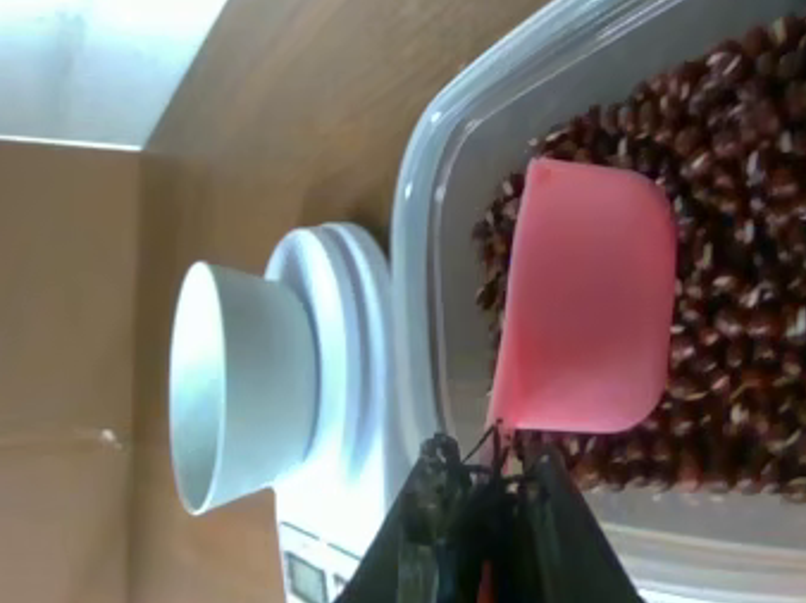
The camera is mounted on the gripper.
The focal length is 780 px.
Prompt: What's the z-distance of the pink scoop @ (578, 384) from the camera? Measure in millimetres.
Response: About 105 millimetres

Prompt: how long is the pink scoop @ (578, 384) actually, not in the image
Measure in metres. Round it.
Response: About 0.04 metres

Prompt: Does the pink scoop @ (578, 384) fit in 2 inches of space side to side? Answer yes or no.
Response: Yes

